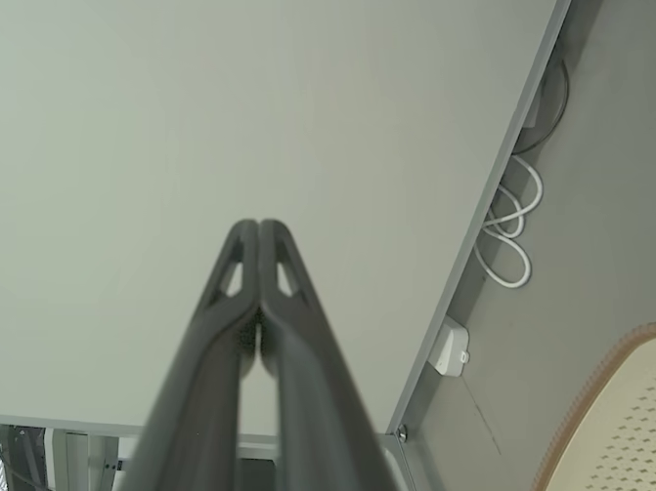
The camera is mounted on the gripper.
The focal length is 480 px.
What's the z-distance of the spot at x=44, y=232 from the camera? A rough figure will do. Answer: Around 26 inches.
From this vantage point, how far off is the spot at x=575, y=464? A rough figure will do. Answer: About 19 inches.
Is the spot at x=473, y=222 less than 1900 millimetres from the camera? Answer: Yes.
